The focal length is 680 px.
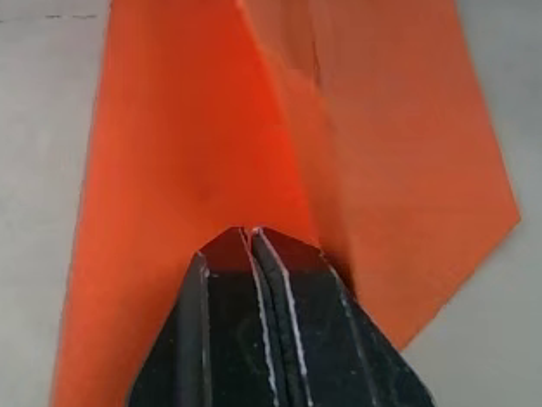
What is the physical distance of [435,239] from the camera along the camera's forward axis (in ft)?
0.346

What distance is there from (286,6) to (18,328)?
0.082m

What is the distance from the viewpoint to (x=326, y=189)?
0.108m

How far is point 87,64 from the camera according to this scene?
0.384 feet

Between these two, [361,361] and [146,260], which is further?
[146,260]

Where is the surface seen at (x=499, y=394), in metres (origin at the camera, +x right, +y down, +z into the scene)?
(0.030, 0.025, 0.093)

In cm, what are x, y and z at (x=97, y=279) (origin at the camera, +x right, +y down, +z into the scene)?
(-2.4, 1.1, 9.2)

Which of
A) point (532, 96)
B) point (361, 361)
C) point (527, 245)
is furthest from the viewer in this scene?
point (532, 96)

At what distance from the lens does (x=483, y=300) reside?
4.01 inches

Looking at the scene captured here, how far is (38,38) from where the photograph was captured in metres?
0.118

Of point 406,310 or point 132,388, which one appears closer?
point 132,388

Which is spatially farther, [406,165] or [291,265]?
[406,165]

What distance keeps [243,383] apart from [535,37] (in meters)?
0.111

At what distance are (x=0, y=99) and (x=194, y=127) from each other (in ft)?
0.106

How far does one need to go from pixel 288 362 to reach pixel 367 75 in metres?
0.073

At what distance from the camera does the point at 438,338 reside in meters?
0.097

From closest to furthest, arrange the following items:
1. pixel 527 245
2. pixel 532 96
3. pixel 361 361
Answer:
1. pixel 361 361
2. pixel 527 245
3. pixel 532 96

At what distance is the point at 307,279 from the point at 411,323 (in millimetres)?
24

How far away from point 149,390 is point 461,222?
0.195 ft

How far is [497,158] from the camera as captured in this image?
0.120 metres

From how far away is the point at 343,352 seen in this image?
6.9 centimetres

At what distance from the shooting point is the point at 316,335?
7.0cm

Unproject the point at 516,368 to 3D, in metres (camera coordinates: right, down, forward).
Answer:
(0.033, 0.022, 0.096)
